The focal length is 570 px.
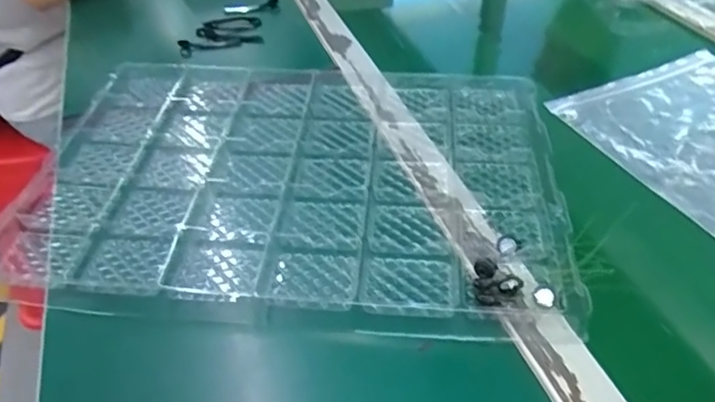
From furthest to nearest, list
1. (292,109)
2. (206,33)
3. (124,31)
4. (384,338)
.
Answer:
1. (124,31)
2. (206,33)
3. (292,109)
4. (384,338)

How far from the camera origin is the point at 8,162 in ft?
3.655

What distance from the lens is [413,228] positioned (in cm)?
47.0

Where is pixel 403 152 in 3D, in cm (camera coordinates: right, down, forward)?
(4.3, -4.5, 53.5)

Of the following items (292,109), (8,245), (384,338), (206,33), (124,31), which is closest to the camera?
(384,338)

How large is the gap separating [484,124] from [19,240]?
42.4cm

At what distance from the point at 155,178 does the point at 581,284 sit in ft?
1.186

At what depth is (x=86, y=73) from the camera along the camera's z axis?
0.954 m

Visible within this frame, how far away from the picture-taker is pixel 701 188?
0.505 meters

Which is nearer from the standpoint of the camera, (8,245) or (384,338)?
(384,338)

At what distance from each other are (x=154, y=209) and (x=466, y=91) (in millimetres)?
337

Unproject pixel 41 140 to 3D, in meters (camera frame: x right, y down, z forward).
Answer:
(-0.609, -0.116, 1.093)

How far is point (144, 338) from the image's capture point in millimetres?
396

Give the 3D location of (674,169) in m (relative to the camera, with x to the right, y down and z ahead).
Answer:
(0.287, -0.028, 0.526)

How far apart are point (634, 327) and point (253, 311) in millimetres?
263

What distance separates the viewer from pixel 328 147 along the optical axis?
1.776 feet

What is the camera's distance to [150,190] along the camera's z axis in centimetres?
49.9

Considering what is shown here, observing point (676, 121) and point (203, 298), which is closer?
point (203, 298)

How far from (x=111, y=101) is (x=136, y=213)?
18.5 cm

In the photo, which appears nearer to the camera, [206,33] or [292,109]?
[292,109]

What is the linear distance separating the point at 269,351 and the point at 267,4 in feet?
1.918

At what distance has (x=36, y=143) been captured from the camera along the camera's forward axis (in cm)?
109.7

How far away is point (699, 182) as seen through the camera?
20.14 inches
